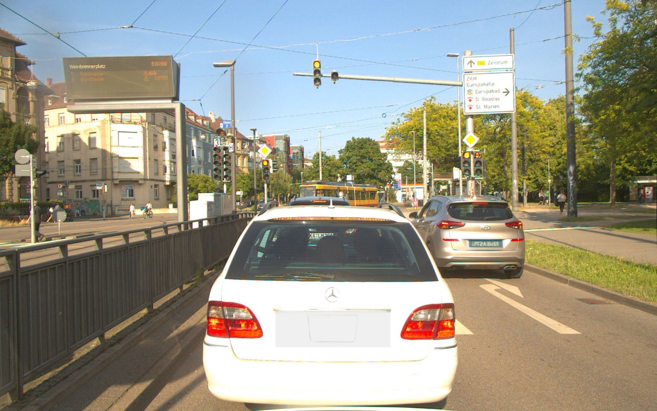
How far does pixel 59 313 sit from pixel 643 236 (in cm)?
1743

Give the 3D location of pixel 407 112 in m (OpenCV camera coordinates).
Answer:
(9.65, -11.11, 72.29)

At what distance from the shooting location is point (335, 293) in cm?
333

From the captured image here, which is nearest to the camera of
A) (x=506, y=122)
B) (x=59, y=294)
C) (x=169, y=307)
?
(x=59, y=294)

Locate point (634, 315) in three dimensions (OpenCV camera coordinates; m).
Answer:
(4.14, 1.49, 7.61)

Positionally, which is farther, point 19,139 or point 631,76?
point 19,139

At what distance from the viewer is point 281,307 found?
3.37m

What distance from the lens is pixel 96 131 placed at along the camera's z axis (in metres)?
73.8

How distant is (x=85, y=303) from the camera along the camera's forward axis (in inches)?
180

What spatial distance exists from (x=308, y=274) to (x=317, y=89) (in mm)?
16572

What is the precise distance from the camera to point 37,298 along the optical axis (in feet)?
12.6

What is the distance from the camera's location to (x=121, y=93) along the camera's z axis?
845 centimetres

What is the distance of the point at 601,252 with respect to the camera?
526 inches

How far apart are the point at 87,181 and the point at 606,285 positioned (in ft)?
248

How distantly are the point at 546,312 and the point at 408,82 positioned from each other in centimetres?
1272

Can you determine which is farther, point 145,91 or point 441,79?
point 441,79

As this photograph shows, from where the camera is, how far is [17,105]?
5101 centimetres

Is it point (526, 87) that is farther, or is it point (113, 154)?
point (113, 154)

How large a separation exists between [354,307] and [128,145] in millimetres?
76066

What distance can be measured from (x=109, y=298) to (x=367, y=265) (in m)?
2.85

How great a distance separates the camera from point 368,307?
3351mm

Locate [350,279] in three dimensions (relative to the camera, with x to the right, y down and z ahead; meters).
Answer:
(0.10, 0.45, 3.40)

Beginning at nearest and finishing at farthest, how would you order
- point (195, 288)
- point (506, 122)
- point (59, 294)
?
1. point (59, 294)
2. point (195, 288)
3. point (506, 122)
